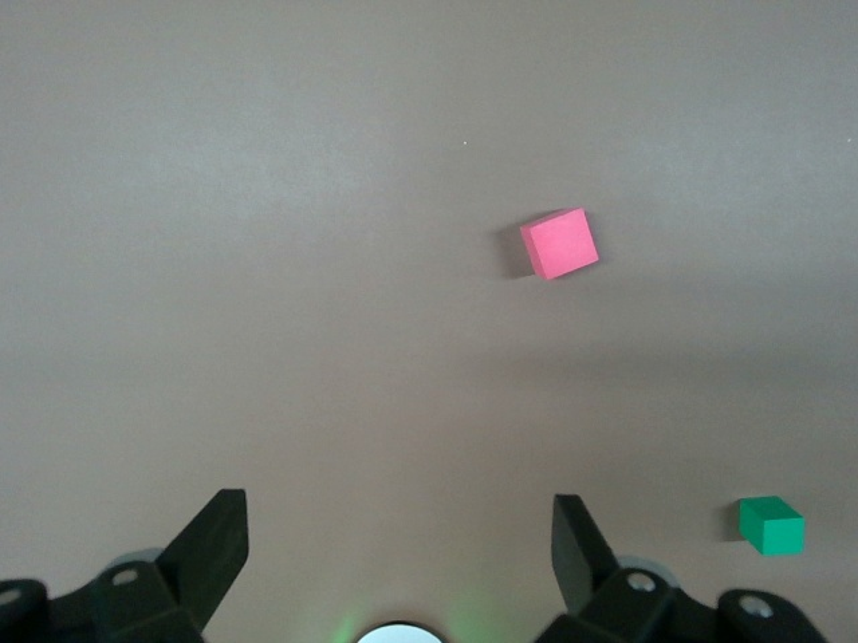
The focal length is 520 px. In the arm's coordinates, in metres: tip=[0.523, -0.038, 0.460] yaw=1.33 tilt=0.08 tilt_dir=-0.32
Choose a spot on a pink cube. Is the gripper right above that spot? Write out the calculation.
Pink cube: pixel (558, 240)
Where the gripper would land: (427, 313)
Offset right in the picture ≈ 0.141 m
Offset up in the picture ≈ 0.085 m
Picture right, in the arm's axes = (cos(yaw), sin(yaw)) = (cos(1.33), sin(1.33)) = (0.238, 0.971)
Picture up, in the arm's axes = (-sin(yaw), cos(yaw)) = (-0.971, 0.238)
Move = offset right * picture right + offset up * picture up = 0.141 * (0.238, 0.971) + 0.085 * (-0.971, 0.238) = (-0.049, 0.157) m
Target = tip + move = (0.523, -0.038) + (-0.049, 0.157) = (0.474, 0.119) m
Distance to move = sqrt((-0.049)^2 + 0.157^2) = 0.164 m
Lined up (within 0.02 m)? 0.164 >= 0.02, so no
